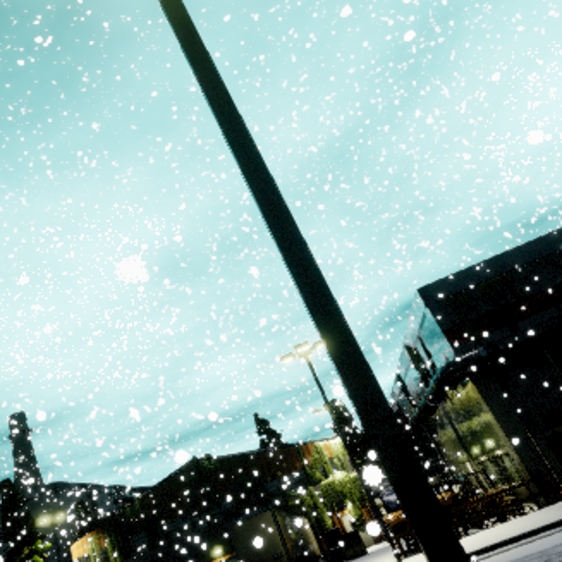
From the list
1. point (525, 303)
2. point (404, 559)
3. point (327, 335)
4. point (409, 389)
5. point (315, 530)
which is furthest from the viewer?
point (409, 389)

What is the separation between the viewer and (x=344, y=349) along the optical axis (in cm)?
338

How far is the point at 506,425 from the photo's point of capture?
28028 mm

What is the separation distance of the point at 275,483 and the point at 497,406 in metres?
22.2

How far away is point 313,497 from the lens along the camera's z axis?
44.0 metres

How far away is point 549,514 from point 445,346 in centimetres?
917

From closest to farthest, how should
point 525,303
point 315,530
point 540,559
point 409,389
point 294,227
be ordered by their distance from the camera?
point 294,227
point 540,559
point 525,303
point 315,530
point 409,389

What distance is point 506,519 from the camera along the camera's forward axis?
26082mm

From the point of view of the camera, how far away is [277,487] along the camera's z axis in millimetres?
44923

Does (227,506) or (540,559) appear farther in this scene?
(227,506)

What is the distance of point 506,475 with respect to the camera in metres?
32.5

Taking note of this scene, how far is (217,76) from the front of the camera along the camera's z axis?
4240mm

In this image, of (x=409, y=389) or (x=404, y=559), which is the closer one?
(x=404, y=559)

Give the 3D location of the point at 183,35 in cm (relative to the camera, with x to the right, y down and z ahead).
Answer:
(-85, -208, 445)

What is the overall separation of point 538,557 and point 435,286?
1518 cm

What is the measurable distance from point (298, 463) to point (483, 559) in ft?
85.3

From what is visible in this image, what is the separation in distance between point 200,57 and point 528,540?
68.9ft

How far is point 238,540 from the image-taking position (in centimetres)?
2957

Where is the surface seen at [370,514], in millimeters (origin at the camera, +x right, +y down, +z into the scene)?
(6008, 17155, 43506)

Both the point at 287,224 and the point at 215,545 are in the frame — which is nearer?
the point at 287,224

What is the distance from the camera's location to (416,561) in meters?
23.7

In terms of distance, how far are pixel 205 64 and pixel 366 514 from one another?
43.3m

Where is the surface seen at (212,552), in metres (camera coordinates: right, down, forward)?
(-5.80, 20.99, 43.63)
